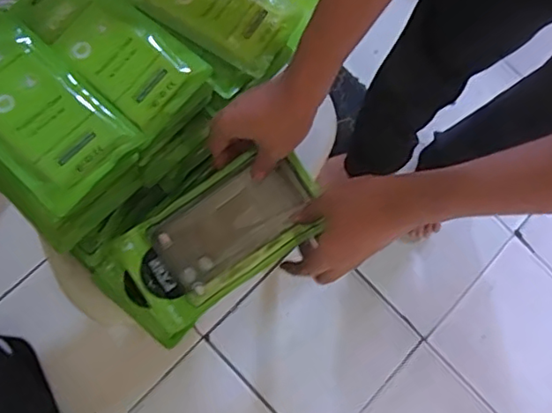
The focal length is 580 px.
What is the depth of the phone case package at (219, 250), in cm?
59.1
